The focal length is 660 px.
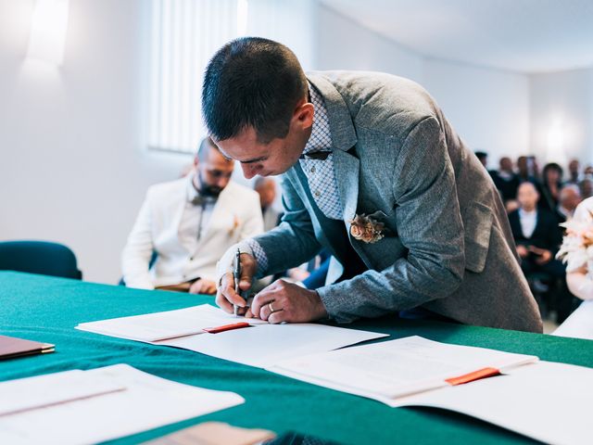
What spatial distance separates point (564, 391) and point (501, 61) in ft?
38.2

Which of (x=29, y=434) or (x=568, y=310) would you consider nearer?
(x=29, y=434)

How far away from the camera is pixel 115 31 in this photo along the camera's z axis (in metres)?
5.18

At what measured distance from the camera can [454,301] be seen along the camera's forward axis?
1.59 m

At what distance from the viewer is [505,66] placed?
39.7 ft

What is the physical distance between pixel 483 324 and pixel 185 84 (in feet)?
15.8

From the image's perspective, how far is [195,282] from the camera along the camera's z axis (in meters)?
3.37

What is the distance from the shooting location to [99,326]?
140 centimetres

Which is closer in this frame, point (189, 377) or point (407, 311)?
point (189, 377)

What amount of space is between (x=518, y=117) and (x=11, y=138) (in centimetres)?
1049

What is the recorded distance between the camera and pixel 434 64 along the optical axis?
11.4 m

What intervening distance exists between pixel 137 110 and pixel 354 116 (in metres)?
4.25

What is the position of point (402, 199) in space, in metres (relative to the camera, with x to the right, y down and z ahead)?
(0.23, -0.05, 1.45)

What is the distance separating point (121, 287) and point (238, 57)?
98 centimetres

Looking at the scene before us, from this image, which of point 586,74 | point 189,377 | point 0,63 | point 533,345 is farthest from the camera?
point 586,74

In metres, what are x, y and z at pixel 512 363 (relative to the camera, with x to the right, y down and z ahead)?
(0.35, 0.23, 1.06)

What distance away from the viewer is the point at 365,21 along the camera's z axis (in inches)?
352

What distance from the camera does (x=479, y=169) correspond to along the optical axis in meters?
1.73

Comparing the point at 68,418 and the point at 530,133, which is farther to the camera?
the point at 530,133

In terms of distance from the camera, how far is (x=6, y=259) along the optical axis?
116 inches

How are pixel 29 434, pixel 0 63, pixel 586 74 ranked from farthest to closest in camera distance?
pixel 586 74 → pixel 0 63 → pixel 29 434

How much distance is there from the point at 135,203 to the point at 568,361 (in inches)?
186

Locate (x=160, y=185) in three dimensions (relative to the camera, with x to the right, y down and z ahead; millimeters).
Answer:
(-723, -195, 3525)
